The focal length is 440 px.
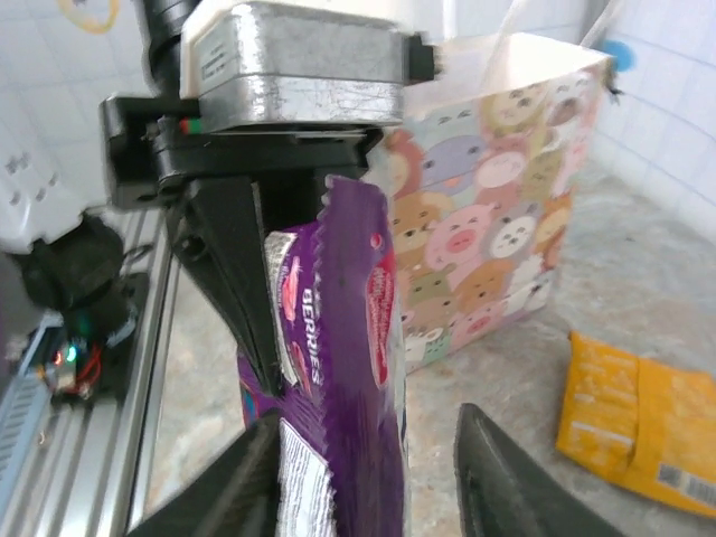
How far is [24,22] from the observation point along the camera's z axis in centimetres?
55.3

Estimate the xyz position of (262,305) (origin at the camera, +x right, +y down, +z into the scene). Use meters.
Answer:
(-0.034, 0.012, 0.147)

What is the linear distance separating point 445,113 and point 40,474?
1.454 feet

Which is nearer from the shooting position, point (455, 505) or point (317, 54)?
point (317, 54)

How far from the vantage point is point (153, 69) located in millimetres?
171

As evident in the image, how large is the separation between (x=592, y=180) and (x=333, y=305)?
0.771m

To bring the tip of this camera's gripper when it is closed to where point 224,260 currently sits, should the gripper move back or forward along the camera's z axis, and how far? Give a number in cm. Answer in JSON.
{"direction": "forward", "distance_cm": 4.5}

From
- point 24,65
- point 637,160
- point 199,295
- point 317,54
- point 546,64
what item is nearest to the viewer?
point 317,54

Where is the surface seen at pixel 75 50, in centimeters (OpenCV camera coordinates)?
(-38.8, -29.5, 58.5)

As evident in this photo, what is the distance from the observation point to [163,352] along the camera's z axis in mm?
476

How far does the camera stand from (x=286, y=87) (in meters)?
0.101

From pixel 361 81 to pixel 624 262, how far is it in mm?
568

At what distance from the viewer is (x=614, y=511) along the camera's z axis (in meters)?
0.333

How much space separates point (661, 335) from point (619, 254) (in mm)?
141

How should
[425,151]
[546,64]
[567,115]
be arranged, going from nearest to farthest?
1. [425,151]
2. [567,115]
3. [546,64]

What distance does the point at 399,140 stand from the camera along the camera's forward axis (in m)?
0.268

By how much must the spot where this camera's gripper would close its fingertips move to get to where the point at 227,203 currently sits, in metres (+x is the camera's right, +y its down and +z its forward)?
(-0.045, -0.056, 0.044)

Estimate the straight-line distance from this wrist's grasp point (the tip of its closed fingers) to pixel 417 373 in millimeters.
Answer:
357

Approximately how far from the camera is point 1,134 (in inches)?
13.63

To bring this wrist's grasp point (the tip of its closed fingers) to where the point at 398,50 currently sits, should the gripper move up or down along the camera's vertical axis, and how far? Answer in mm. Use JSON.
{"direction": "up", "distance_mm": 87}

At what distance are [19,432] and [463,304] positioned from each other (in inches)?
17.06

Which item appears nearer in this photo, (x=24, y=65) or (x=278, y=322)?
(x=278, y=322)

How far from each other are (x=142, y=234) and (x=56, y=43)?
27.1 centimetres

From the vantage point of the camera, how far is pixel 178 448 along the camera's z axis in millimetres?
390

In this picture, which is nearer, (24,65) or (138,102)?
(138,102)

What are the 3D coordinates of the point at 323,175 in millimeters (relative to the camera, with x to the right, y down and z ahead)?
(-14, -34, 160)

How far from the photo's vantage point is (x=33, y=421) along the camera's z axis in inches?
16.41
